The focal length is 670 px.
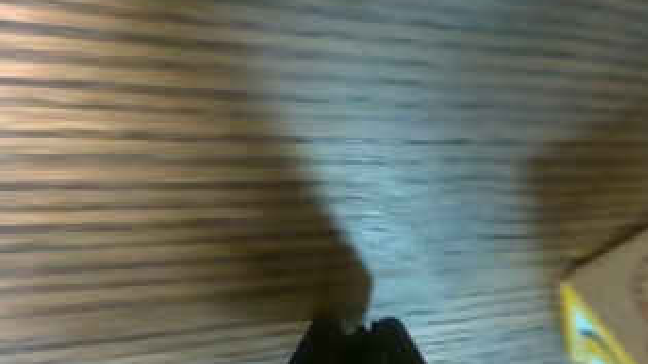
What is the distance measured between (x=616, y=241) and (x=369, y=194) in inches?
2.08

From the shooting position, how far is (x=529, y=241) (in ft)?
0.344

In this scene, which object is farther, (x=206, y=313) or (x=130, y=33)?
(x=206, y=313)

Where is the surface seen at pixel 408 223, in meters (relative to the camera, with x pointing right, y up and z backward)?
(0.012, -0.006, -0.092)

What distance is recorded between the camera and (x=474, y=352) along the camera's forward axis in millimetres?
119

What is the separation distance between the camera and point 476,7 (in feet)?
0.240

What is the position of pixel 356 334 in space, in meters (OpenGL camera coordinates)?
(0.005, -0.021, -0.096)

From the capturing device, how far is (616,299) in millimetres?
106

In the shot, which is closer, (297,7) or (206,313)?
(297,7)

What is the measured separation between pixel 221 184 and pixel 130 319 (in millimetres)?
22

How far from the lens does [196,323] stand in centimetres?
9.0

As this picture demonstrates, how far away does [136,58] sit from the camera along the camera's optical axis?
6.4 cm

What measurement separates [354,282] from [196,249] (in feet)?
0.082

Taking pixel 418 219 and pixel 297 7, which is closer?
pixel 297 7

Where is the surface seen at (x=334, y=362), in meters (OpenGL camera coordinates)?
(0.001, -0.021, -0.080)

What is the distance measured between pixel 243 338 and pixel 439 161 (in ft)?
0.119

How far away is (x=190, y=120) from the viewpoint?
0.071 metres

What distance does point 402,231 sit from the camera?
0.303ft

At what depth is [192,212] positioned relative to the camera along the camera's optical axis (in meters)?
0.078

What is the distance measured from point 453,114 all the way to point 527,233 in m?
0.031

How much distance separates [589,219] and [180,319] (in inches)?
2.55
